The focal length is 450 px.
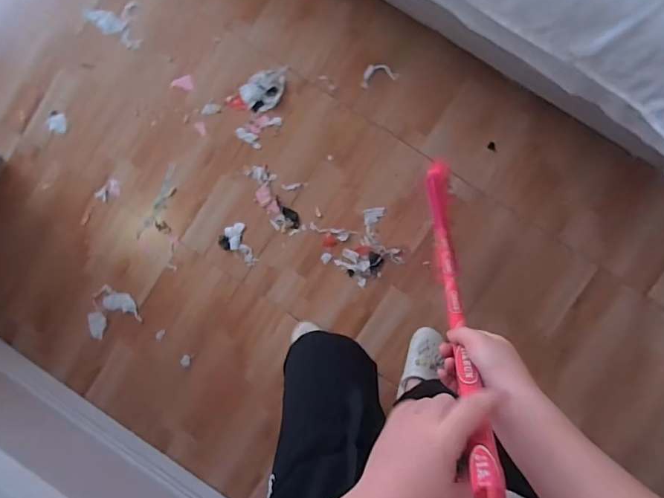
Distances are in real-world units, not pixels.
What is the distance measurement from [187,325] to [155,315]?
0.104 meters

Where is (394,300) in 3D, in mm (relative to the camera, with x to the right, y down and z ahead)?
(175, 152, 1269)

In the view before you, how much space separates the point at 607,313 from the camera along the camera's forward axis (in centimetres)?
125.4

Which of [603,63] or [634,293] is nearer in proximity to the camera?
[603,63]

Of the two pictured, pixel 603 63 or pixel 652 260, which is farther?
pixel 652 260

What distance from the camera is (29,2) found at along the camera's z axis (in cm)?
132.3

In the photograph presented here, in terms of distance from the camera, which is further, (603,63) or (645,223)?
(645,223)

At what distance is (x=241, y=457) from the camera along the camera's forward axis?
1.268m

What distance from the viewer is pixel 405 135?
1.268 metres

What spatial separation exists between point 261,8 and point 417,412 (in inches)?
49.13

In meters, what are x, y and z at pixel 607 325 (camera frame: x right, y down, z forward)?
(0.771, 0.219, 1.259)

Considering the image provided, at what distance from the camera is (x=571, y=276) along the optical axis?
124.9 cm

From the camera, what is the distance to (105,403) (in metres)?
1.313

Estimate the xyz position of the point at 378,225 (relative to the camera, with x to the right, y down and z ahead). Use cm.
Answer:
(13.0, -6.2, 128.1)

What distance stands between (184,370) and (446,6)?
1.161m

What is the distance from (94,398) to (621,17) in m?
1.554

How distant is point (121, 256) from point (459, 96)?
1.076 metres

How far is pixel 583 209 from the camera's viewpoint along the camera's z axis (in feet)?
4.225

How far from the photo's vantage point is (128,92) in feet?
4.326

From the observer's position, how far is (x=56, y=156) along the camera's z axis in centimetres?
129.2

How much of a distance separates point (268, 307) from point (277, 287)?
0.065m
